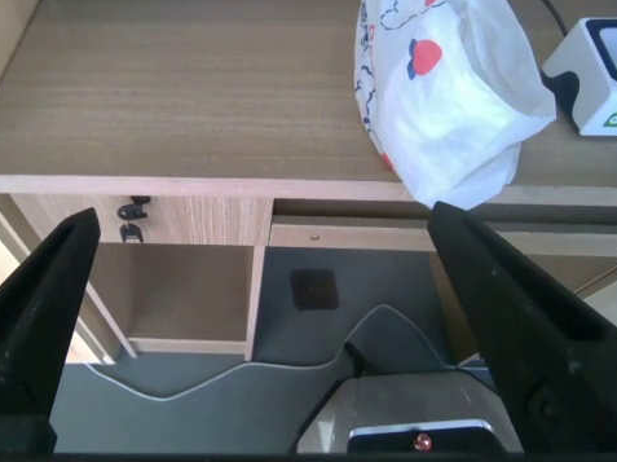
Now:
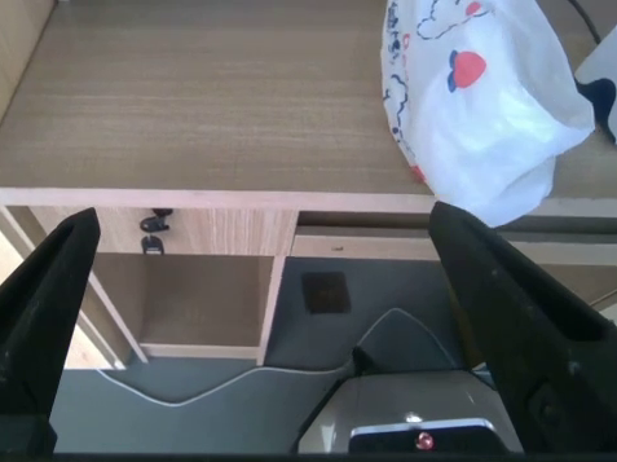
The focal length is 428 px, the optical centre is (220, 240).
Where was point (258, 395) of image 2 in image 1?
[245, 389]
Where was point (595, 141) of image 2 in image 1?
[559, 131]
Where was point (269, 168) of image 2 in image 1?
[243, 157]
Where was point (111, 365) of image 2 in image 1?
[100, 360]
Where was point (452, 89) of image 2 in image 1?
[411, 77]
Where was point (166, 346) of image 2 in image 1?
[154, 340]
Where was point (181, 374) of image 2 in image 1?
[170, 369]
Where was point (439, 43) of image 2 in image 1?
[400, 32]
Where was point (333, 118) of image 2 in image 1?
[307, 109]
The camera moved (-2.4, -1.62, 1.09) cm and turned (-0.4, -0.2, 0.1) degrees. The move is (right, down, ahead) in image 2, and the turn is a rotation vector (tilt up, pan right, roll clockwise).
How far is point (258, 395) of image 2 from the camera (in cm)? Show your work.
Same point in image 1: (245, 389)
Lens distortion: small
Corrected for the turn = (245, 389) rotated by (0.4, 0.2, -0.1) degrees = (247, 386)
Shift in x = 247 - 258 = -11 px
Pixels from centre = 247 - 220 = 27 px
Depth = (focal length × move right - pixels from centre × move ahead) / shift = (428 × (-2.4) - 27 × 1.09) / (-11) = (-1027.2 - 29.43) / (-11) = -1056.63 / (-11) = 96.1 cm
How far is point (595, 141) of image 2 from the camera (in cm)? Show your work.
Same point in image 1: (559, 131)
Lens distortion: small
Corrected for the turn = (559, 131) rotated by (0.4, 0.2, -0.1) degrees = (562, 127)
Shift in x = 562 - 595 = -33 px
Pixels from centre = 562 - 220 = 342 px
Depth = (focal length × move right - pixels from centre × move ahead) / shift = (428 × (-2.4) - 342 × 1.09) / (-33) = (-1027.2 - 372.78) / (-33) = -1399.98 / (-33) = 42.4 cm
